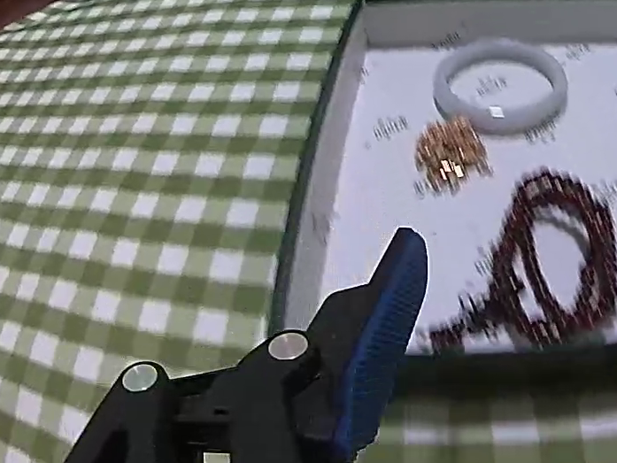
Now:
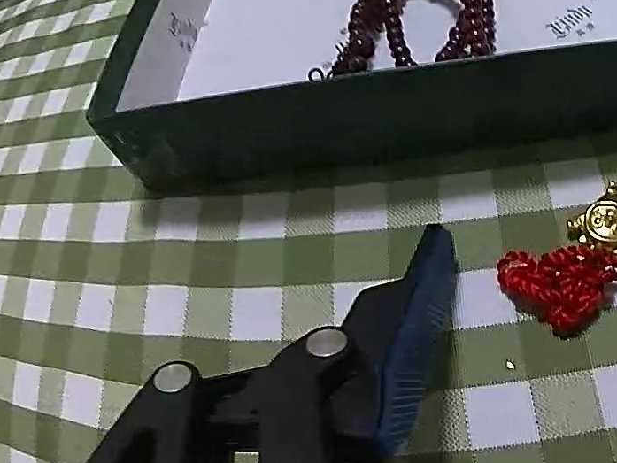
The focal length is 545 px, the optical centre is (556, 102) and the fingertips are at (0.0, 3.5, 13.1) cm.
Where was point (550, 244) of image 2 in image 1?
out of view
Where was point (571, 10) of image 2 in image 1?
out of view
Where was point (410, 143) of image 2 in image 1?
[554, 372]
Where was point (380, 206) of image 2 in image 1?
[530, 420]
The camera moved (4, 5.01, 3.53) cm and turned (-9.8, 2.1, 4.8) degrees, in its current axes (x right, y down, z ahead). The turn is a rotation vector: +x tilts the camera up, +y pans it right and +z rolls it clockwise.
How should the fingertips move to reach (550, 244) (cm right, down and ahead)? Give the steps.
In image 1: out of view, so can't triangulate
Depth by eye ≈ 13.3 cm
Right of the camera = (x - centre x) × depth / focal length = (550 - 556) × 13.3 / 545 = -0.1 cm
Down from the camera = (y - centre y) × depth / focal length = (244 - 102) × 13.3 / 545 = 3.5 cm
Offset = (right, down, depth) - fingertips = (-0.1, 3.5, 13.3) - (0.0, 3.5, 13.1) = (-0.1, 0.0, 0.2) cm
Would the fingertips close on that exact spot? yes
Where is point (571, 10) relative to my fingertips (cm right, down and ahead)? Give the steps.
In image 1: out of view, so can't triangulate
Depth by eye ≈ 19.2 cm
Right of the camera = (x - centre x) × depth / focal length = (571 - 556) × 19.2 / 545 = 0.5 cm
Down from the camera = (y - centre y) × depth / focal length = (10 - 102) × 19.2 / 545 = -3.2 cm
Offset = (right, down, depth) - fingertips = (0.5, -3.2, 19.2) - (0.0, 3.5, 13.1) = (0.5, -6.7, 6.1) cm
Would the fingertips close on that exact spot? no
